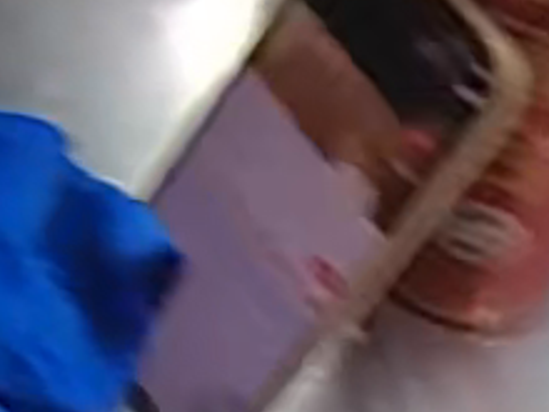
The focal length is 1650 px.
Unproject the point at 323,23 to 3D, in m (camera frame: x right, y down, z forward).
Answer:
(0.013, -0.048, 0.433)

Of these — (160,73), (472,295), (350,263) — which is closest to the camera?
(350,263)

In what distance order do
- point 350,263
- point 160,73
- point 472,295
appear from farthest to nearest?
point 160,73
point 472,295
point 350,263

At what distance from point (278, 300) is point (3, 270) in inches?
2.90

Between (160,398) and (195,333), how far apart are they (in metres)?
0.022

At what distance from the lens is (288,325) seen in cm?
44.6

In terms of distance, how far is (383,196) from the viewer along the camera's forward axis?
0.424m

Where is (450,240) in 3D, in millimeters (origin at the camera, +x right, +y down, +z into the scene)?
(52, 10, 485)

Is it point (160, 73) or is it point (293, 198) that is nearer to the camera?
point (293, 198)

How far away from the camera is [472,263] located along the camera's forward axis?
49.0cm

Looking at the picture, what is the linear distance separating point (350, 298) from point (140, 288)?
0.204 ft

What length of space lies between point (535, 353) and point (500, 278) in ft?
0.143

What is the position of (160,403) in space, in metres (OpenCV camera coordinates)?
(-0.032, 0.056, 0.470)

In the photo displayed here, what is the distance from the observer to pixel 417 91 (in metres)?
0.415

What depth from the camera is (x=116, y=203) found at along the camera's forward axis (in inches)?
18.31

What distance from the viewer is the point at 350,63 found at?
427 millimetres

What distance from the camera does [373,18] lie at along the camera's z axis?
0.422 metres

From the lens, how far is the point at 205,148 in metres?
0.460

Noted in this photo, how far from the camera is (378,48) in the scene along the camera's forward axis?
42.2 cm

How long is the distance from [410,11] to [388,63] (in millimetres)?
15

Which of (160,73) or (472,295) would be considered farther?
(160,73)

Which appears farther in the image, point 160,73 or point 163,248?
point 160,73

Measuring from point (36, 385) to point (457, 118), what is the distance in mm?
130
